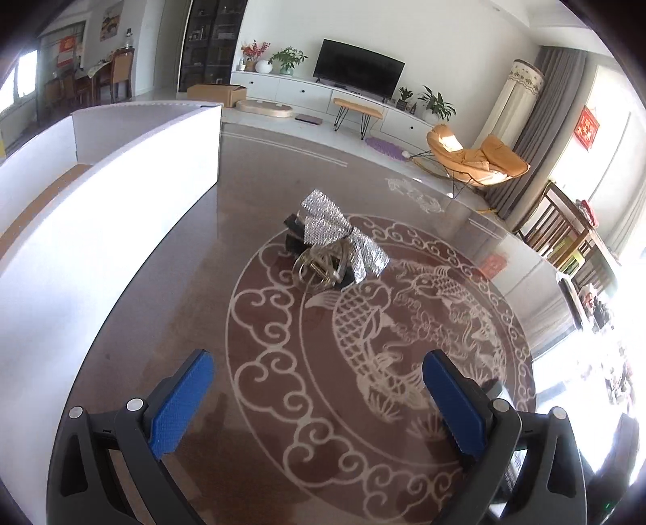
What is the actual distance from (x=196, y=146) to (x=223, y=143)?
0.562 feet

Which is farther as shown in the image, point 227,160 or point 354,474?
point 227,160

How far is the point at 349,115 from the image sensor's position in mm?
2138

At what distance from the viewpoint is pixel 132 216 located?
146 millimetres

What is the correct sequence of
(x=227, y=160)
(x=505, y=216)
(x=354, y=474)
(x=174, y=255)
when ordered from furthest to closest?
1. (x=505, y=216)
2. (x=227, y=160)
3. (x=174, y=255)
4. (x=354, y=474)

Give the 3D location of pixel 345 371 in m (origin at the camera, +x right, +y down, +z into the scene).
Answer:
(0.020, 0.063, 0.162)

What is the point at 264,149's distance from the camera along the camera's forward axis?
0.35 m

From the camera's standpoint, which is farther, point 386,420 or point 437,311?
point 437,311

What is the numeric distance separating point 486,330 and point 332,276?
185 millimetres

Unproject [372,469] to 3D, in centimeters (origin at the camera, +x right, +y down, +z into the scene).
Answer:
(3.6, 11.9, 12.1)

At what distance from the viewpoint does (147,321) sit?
145 millimetres

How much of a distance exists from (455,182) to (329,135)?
4.035 ft

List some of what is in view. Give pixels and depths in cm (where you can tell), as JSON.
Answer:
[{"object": "white open-topped box", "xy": [120, 170], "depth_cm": 11.4}, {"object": "round glass table", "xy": [403, 343]}]

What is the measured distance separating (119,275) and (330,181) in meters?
0.28

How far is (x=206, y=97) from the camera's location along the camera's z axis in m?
1.93

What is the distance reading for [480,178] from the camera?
139.0 centimetres

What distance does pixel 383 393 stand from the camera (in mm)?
157

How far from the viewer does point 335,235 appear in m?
0.18
